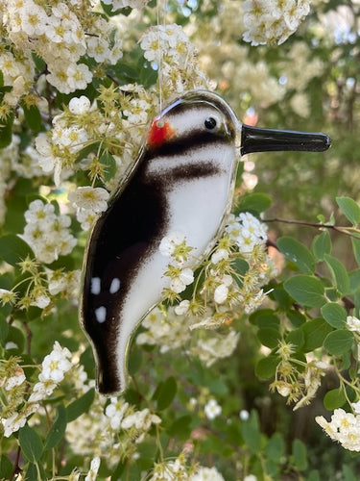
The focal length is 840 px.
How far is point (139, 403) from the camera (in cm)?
37.9
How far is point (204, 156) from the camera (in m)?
0.291
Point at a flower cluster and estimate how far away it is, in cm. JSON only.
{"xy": [93, 129], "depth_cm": 29.4}
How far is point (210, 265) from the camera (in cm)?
29.7
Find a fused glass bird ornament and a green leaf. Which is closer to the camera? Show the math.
Fused glass bird ornament: pixel (166, 209), depth ≈ 29.1 cm
Green leaf: pixel (57, 428), depth ≈ 32.2 cm
Compare the depths: 29.1 < 32.2
Closer: fused glass bird ornament
